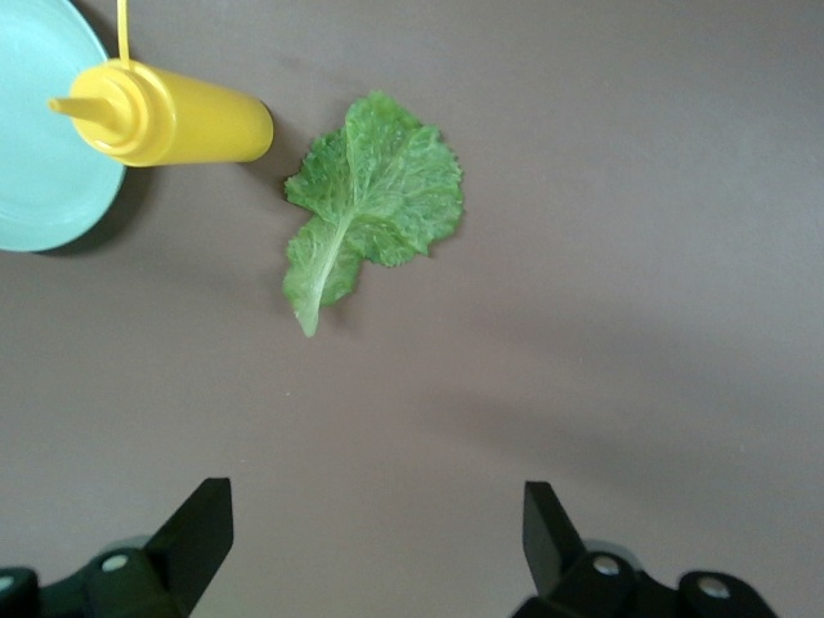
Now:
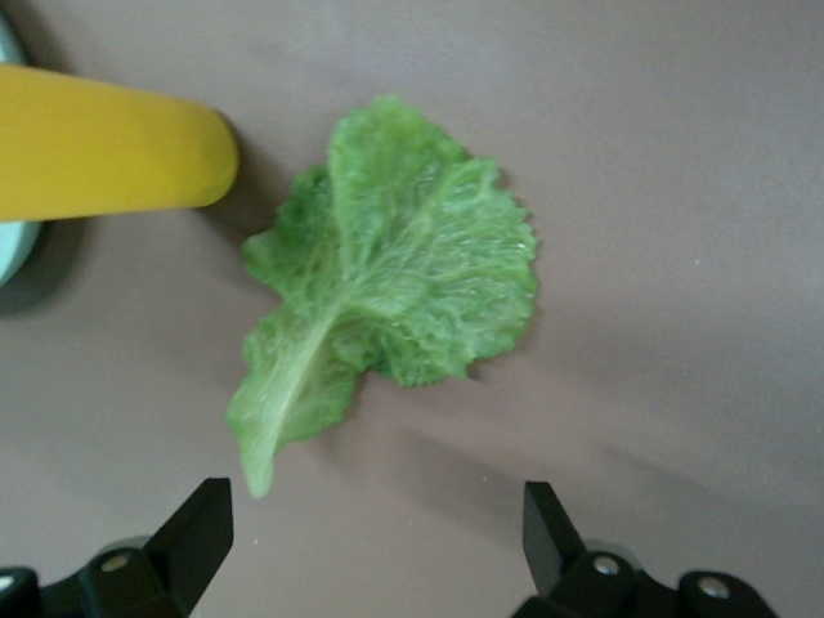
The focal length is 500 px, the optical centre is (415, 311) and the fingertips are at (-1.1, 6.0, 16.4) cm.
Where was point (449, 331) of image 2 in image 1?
[417, 224]
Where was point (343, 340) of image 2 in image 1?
[353, 237]
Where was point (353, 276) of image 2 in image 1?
[360, 195]
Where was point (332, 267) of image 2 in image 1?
[344, 193]
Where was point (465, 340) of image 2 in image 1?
[426, 229]
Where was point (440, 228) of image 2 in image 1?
[409, 165]
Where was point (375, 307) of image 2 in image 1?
[375, 213]
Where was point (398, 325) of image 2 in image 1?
[385, 225]
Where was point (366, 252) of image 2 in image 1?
[367, 181]
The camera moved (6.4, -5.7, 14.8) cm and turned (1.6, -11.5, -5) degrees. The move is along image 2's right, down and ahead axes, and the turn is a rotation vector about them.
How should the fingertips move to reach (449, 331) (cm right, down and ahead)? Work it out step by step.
Match in image 1: (417, 224)
Lens distortion: small
Without the rotation = (417, 224) rotated by (-1.6, 11.5, 5) degrees = (526, 241)
Shift in y = 241 - 331 = -90 px
Pixels from centre = 241 - 311 = -70 px
Depth = (focal length × move down - pixels from centre × move ahead) / shift = (500 × (-5.7) - (-70) × 14.8) / (-90) = (-2850 - (-1036)) / (-90) = -1814 / (-90) = 20.2 cm
Right of the camera = (x - centre x) × depth / focal length = (449 - 415) × 20.2 / 500 = 1.4 cm
Down from the camera = (y - centre y) × depth / focal length = (331 - 311) × 20.2 / 500 = 0.8 cm
From the fingertips = (right, down, depth) - fingertips = (1.4, 0.8, 20.2) - (-1.1, 6.0, 16.4) = (2.5, -5.2, 3.8) cm
Between the fingers? no
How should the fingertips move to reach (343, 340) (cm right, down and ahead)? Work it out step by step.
Match in image 1: (353, 237)
Lens distortion: small
Without the rotation = (353, 237) rotated by (-1.6, 11.5, 5) degrees = (460, 251)
Shift in x = 460 - 343 = 117 px
Pixels from centre = 460 - 415 = 45 px
Depth = (focal length × move right - pixels from centre × move ahead) / shift = (500 × 6.4 - 45 × 14.8) / 117 = (3200 - 666) / 117 = 2534 / 117 = 21.7 cm
Right of the camera = (x - centre x) × depth / focal length = (343 - 415) × 21.7 / 500 = -3.1 cm
Down from the camera = (y - centre y) × depth / focal length = (340 - 311) × 21.7 / 500 = 1.3 cm
From the fingertips = (right, down, depth) - fingertips = (-3.1, 1.3, 21.7) - (-1.1, 6.0, 16.4) = (-2.0, -4.7, 5.3) cm
Between the fingers? no
